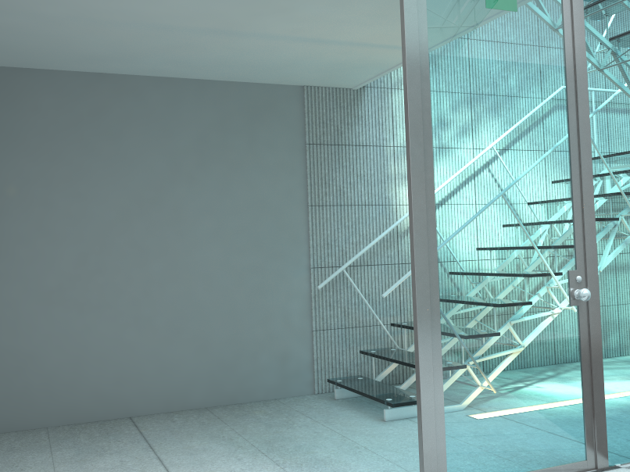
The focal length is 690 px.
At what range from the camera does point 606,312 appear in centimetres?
286

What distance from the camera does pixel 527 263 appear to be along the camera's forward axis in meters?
2.71

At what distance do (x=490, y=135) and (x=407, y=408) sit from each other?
1.72 metres

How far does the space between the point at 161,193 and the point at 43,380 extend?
4.07 ft

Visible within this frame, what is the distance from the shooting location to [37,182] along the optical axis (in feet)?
12.7

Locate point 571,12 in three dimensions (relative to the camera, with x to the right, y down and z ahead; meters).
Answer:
(1.06, -0.93, 2.84)

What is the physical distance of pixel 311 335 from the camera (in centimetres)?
448

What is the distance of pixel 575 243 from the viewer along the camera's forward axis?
2.81 metres

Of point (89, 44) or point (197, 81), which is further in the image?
point (197, 81)

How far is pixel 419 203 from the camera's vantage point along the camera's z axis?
2516 mm

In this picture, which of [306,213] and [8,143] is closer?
[8,143]

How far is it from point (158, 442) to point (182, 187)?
59.3 inches

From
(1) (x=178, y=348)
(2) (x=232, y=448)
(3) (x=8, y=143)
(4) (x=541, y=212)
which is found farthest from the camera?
(1) (x=178, y=348)

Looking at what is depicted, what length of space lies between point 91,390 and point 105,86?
1751 mm

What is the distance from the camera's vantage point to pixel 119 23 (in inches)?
125

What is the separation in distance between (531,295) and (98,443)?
7.29ft

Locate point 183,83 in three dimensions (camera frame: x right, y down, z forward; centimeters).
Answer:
(-80, -93, 421)

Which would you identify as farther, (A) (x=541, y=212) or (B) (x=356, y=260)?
(B) (x=356, y=260)

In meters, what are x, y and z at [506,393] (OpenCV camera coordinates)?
(0.73, 0.60, 2.65)

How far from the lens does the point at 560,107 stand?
2.80m

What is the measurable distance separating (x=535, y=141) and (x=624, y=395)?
3.66 feet

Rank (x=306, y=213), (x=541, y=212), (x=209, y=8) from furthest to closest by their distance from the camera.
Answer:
(x=306, y=213) → (x=209, y=8) → (x=541, y=212)

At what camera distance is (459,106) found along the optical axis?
2613 mm
